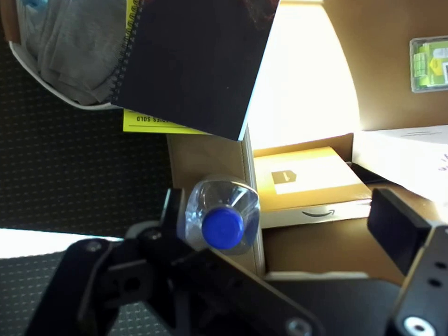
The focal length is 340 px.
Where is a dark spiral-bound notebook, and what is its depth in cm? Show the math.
Position in the image: (185, 73)
Opposite edges: (126, 36), (258, 70)
Size in the image = √((258 - 126)² + (70 - 36)²) = 136 px
Physical size ≈ 15.2 cm
Depth = focal length × physical size / size in the image = 340 × 15.2 / 136 = 38.0 cm
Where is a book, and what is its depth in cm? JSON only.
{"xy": [447, 161], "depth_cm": 53.2}
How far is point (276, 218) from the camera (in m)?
0.475
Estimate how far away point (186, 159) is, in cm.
42.8
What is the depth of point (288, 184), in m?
0.548
